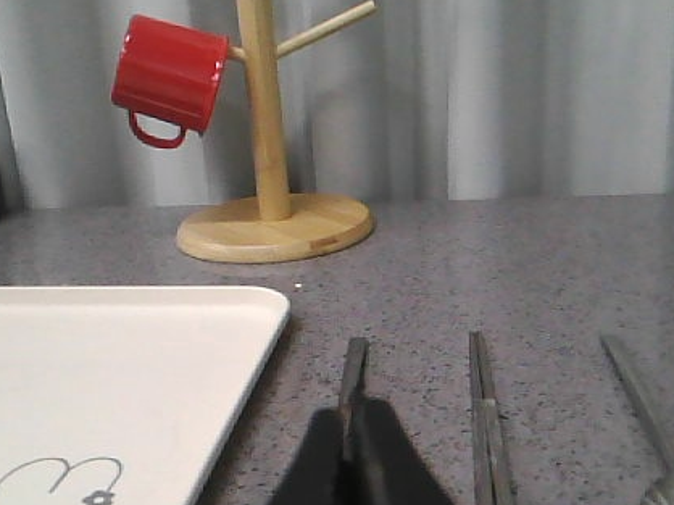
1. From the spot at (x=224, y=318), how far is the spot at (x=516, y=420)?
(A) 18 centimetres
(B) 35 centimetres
(A) 18 centimetres
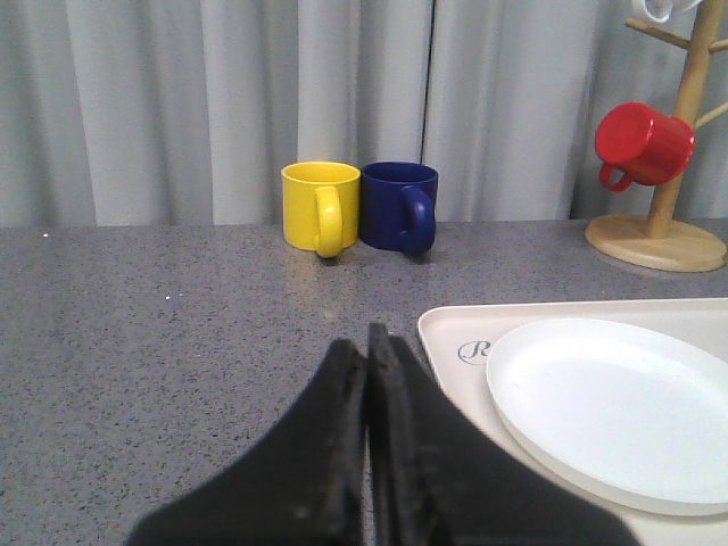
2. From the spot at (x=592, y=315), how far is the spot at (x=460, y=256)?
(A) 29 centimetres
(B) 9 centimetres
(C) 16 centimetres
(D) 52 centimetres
(C) 16 centimetres
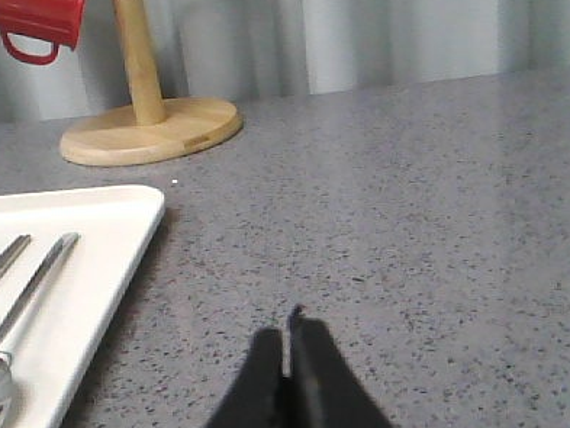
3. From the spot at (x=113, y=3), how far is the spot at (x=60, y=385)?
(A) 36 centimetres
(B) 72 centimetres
(A) 36 centimetres
